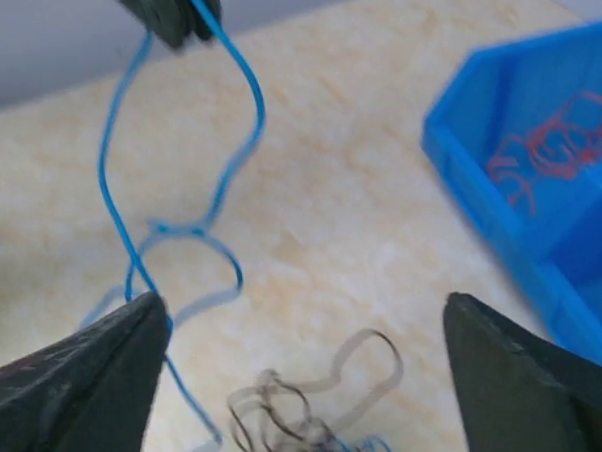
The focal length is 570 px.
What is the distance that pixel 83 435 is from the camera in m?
0.10

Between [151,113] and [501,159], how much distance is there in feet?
1.15

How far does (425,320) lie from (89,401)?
1.111ft

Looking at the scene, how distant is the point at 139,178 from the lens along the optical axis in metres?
0.53

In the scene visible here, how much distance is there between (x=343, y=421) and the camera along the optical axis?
1.200ft

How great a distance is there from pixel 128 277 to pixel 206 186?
110 millimetres

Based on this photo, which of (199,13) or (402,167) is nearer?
(199,13)

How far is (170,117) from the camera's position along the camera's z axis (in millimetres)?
583

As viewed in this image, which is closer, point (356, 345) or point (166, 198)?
point (356, 345)

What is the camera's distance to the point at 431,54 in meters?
0.63

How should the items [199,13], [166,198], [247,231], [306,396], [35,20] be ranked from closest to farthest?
1. [199,13]
2. [306,396]
3. [247,231]
4. [166,198]
5. [35,20]

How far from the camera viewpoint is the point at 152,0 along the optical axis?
12.9 centimetres

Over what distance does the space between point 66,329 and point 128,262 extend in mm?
70

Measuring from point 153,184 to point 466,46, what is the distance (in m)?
0.38

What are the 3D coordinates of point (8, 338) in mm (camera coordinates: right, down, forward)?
(-216, 83, 426)

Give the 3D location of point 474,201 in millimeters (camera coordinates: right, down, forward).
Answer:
(133, -19, 429)

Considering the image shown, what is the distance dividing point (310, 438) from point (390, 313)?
10.8 centimetres

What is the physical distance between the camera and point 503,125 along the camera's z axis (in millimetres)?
488

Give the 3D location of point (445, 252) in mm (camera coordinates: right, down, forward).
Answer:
(116, 21, 447)

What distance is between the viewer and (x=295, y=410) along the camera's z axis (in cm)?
37.3

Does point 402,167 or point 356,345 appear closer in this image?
point 356,345

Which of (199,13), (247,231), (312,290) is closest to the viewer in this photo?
(199,13)

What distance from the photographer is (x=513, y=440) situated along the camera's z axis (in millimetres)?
97
